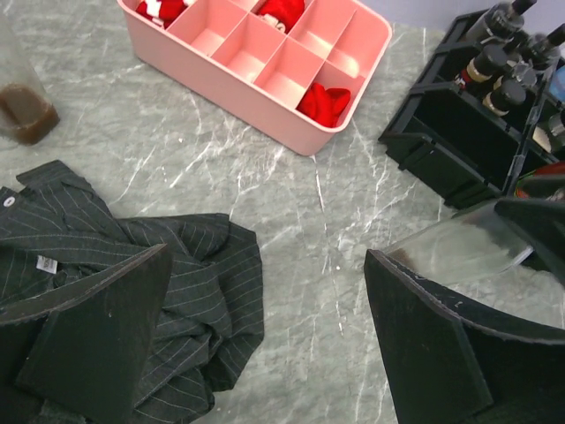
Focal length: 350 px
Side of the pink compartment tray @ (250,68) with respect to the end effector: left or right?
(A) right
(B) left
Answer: B
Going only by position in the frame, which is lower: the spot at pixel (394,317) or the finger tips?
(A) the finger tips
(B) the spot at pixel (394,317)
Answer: B
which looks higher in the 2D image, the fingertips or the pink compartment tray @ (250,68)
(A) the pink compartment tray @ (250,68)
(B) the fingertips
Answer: A
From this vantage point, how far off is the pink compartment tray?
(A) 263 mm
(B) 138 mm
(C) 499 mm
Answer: C
